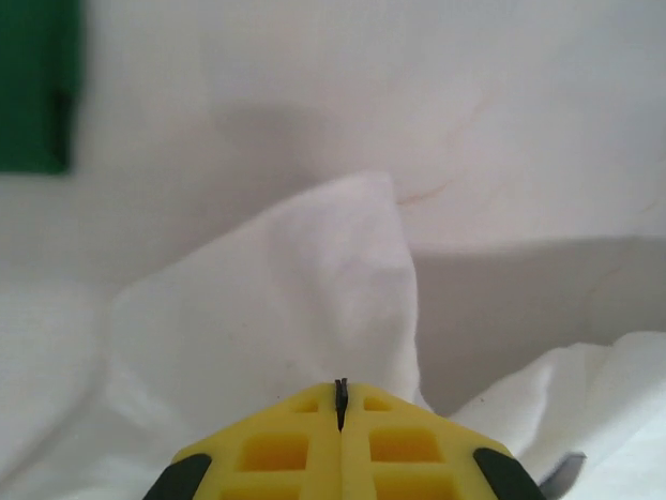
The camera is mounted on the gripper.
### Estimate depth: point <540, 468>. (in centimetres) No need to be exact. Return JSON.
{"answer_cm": 19}

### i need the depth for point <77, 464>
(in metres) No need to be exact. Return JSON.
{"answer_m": 0.17}

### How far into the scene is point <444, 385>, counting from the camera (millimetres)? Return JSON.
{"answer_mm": 202}

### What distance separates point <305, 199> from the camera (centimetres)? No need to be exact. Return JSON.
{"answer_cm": 20}

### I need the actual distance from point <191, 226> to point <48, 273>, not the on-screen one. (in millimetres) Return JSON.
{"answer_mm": 59}

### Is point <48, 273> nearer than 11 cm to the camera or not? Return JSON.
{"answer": false}

